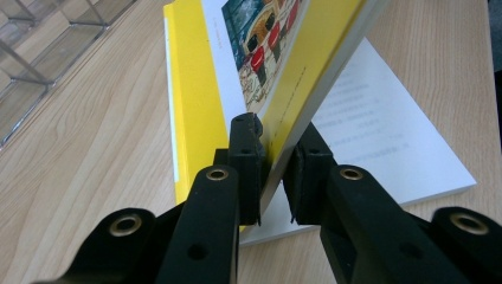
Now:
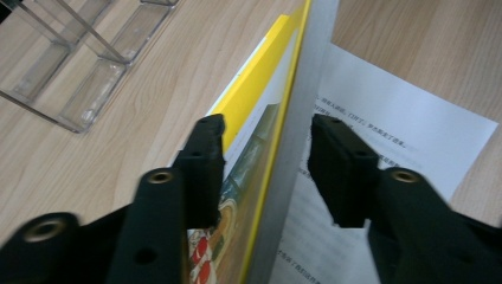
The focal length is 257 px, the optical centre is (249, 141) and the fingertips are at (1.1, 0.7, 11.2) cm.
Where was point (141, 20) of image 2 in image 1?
[70, 41]
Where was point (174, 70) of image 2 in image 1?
[108, 88]
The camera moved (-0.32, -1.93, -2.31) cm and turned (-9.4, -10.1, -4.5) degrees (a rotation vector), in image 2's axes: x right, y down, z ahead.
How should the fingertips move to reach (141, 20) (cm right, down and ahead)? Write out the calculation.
Same point in image 1: (70, 41)
Lens distortion: small
With the camera's turn undone = (70, 41) rotated by (9.4, 10.1, 4.5) degrees = (129, -10)
Parallax in y = -10 - 20 = -30 px
Pixels from centre = -10 - 141 = -151 px
Depth = (focal length × move down - pixels from centre × move ahead) / parallax = (257 × (-1.93) - (-151) × (-2.31)) / (-30) = (-496.01 - 348.81) / (-30) = -844.82 / (-30) = 28.2 cm
Right of the camera ≈ -12.0 cm
Down from the camera ≈ -13.4 cm
Offset = (right, down, depth) - fingertips = (-12.0, -13.4, 28.2) - (1.1, 0.7, 11.2) = (-13.1, -14.1, 17.0) cm
Is that point where the fingertips would close? no
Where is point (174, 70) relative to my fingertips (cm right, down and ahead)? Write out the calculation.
Same point in image 1: (108, 88)
Lens distortion: small
With the camera's turn undone = (108, 88) rotated by (9.4, 10.1, 4.5) degrees = (163, 39)
Parallax in y = 39 - 70 = -31 px
Pixels from centre = 39 - 141 = -102 px
Depth = (focal length × move down - pixels from centre × move ahead) / parallax = (257 × (-1.93) - (-102) × (-2.31)) / (-31) = (-496.01 - 235.62) / (-31) = -731.63 / (-31) = 23.6 cm
Right of the camera = (x - centre x) × depth / focal length = (174 - 249) × 23.6 / 257 = -6.9 cm
Down from the camera = (y - centre y) × depth / focal length = (70 - 141) × 23.6 / 257 = -6.5 cm
Offset = (right, down, depth) - fingertips = (-6.9, -6.5, 23.6) - (1.1, 0.7, 11.2) = (-8.0, -7.2, 12.4) cm
Is that point where the fingertips would close? no
